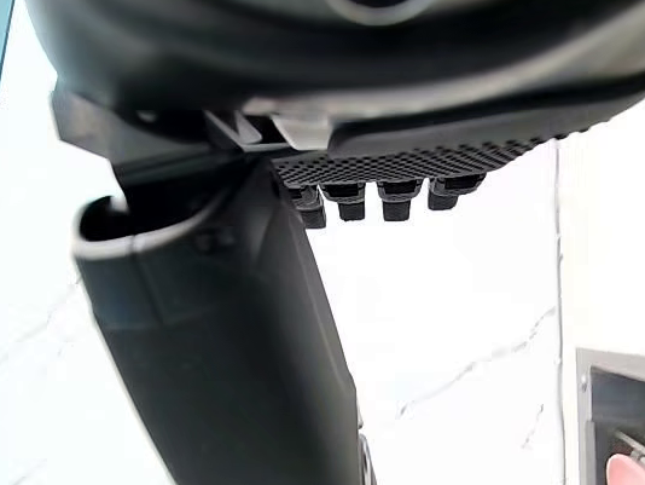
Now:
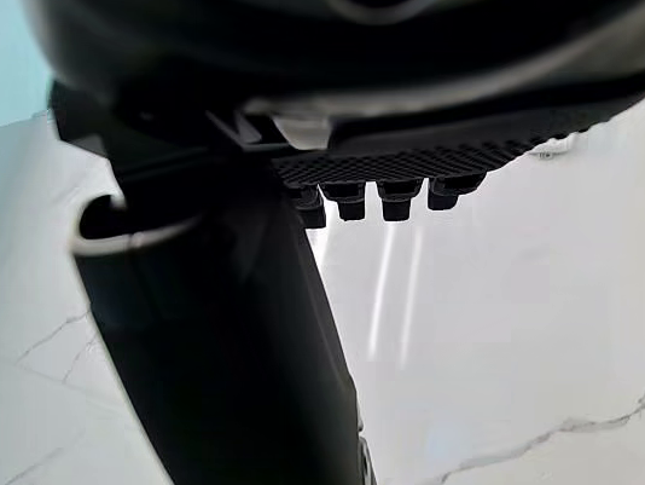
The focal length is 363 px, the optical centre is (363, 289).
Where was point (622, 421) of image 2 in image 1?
[523, 346]
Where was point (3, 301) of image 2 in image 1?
out of view
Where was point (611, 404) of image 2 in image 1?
[514, 336]
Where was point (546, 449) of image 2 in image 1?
[472, 376]
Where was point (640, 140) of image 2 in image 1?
hidden
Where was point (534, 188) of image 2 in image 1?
hidden
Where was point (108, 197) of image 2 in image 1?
on the gripper
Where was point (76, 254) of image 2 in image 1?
on the gripper
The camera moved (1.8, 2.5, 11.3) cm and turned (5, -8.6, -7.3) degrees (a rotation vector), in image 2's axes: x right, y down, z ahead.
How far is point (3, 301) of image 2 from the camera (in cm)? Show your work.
Match in image 1: out of view, so can't triangulate
Estimated depth ~ 107.5 cm
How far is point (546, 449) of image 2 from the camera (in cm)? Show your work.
Match in image 1: (472, 376)
Lens distortion: small
Without the rotation = (472, 376) rotated by (-5, 8.6, 7.3) degrees = (523, 435)
Parallax in x = 523 - 546 = -23 px
Pixels from centre = 523 - 363 = 160 px
Depth = (focal length * move right - pixels from centre * move ahead) / parallax = (363 * 1.8 - 160 * 11.3) / (-23) = (653.4 - 1808) / (-23) = -1154.6 / (-23) = 50.2 cm
